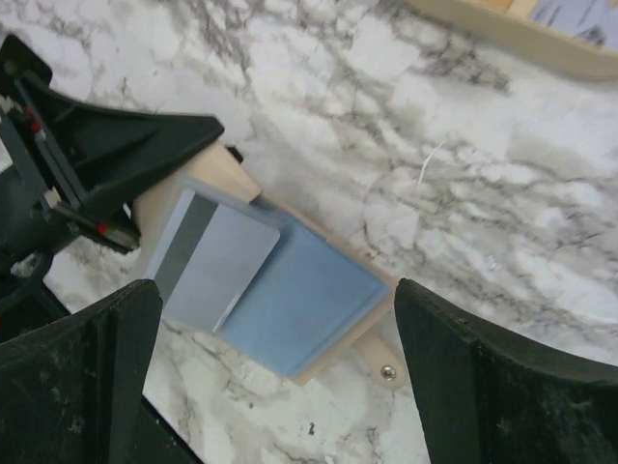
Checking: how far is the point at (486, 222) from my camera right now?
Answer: 0.294 m
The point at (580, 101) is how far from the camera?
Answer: 0.281 m
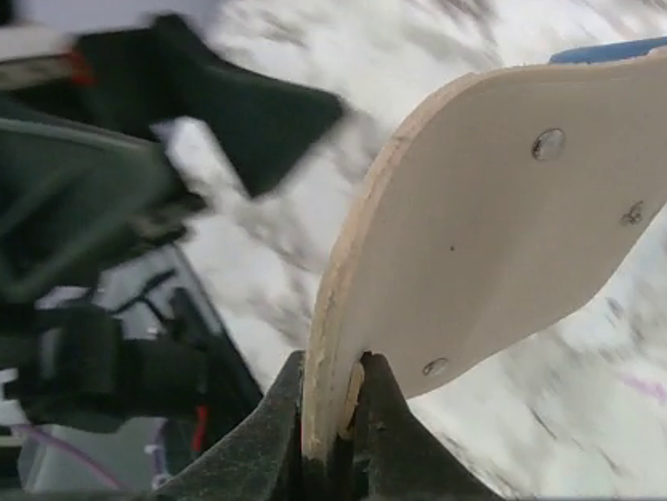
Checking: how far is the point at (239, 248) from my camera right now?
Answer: 0.575 m
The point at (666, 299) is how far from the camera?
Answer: 0.272 m
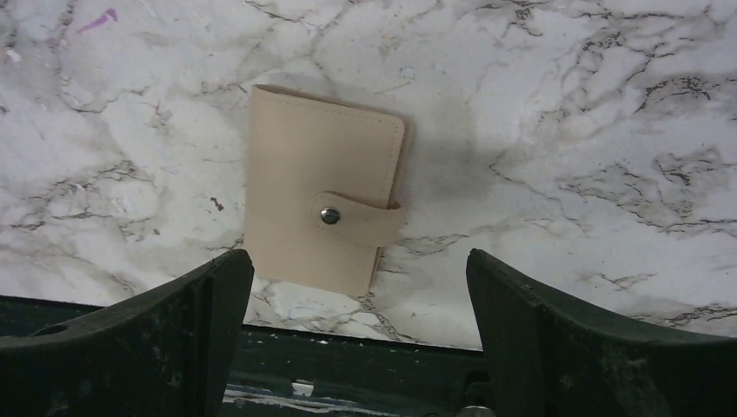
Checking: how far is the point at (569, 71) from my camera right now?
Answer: 0.159 m
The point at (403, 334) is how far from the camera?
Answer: 0.239 m
